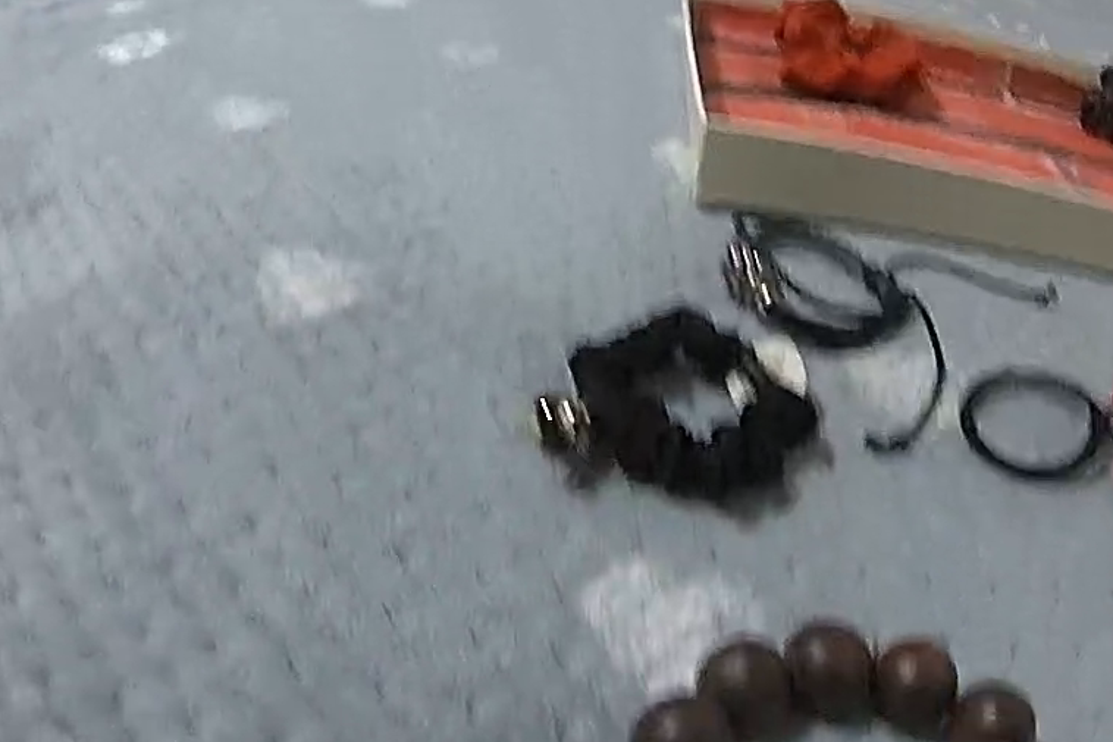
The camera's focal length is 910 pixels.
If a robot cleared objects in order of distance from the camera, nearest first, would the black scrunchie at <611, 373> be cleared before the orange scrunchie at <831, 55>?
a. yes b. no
a. yes
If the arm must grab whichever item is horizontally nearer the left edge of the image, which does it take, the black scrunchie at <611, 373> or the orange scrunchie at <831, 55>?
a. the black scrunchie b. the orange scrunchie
a. the black scrunchie
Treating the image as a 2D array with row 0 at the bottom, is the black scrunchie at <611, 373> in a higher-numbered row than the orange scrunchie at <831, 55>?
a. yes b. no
b. no
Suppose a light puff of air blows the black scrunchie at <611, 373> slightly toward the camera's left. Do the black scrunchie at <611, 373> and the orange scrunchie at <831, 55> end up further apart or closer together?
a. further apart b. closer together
a. further apart
